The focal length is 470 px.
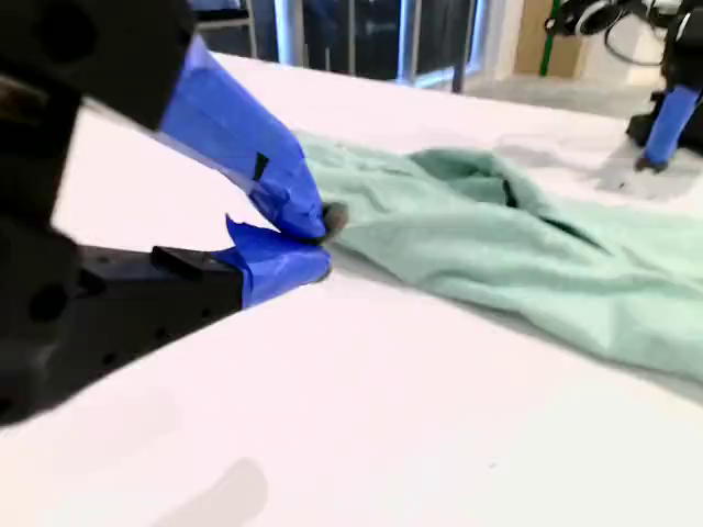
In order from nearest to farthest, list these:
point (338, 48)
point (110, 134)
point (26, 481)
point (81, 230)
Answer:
1. point (26, 481)
2. point (81, 230)
3. point (110, 134)
4. point (338, 48)

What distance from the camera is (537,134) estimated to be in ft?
1.724

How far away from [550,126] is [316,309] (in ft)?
1.493

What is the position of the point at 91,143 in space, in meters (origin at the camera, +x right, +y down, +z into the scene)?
(-0.242, -0.104, 0.412)

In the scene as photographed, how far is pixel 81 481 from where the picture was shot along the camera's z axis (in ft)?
0.459

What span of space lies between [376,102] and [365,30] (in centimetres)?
235.3

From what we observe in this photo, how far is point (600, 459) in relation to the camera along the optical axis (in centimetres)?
15.6

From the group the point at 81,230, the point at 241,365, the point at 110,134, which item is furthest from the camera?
the point at 110,134

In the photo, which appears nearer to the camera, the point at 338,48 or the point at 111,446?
the point at 111,446

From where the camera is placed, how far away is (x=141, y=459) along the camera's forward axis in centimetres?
14.7

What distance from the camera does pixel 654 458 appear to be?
0.158m

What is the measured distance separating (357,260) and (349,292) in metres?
0.032

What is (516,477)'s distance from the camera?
14.9 cm

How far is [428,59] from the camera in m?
3.064

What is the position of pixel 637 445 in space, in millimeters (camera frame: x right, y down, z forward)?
(87, 71, 162)

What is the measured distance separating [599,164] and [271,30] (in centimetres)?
241.3

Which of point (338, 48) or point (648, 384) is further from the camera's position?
point (338, 48)

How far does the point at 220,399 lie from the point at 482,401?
9.4 cm

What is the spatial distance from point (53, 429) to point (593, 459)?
0.569ft

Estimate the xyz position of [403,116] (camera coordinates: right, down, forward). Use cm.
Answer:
(3.3, -18.2, 57.0)

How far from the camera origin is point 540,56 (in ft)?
12.094

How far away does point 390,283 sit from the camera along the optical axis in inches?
9.41

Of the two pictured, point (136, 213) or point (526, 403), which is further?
point (136, 213)
